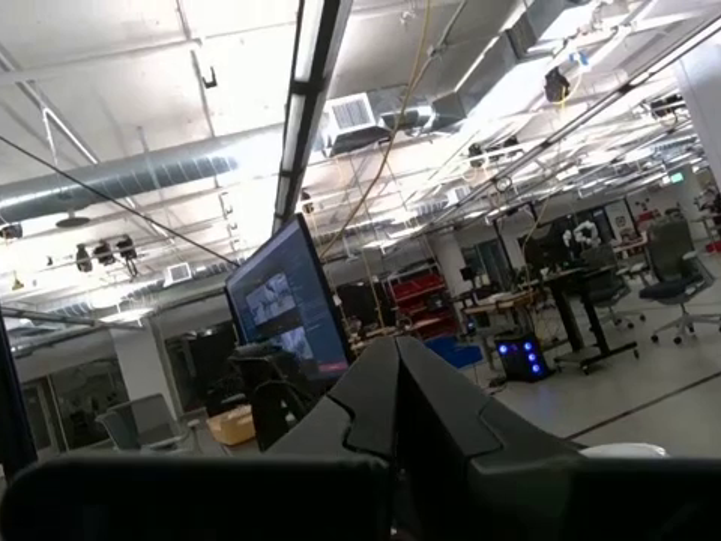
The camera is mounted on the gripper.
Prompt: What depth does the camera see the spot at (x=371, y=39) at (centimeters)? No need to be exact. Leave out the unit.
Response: 358

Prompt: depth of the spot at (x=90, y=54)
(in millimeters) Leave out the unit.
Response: 2884

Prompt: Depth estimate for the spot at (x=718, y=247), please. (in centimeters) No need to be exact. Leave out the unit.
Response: 586

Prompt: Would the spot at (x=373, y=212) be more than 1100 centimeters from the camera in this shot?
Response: No

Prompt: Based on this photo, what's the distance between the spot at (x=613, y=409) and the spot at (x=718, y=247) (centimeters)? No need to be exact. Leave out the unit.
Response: 355

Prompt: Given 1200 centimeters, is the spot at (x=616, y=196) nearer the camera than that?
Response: Yes

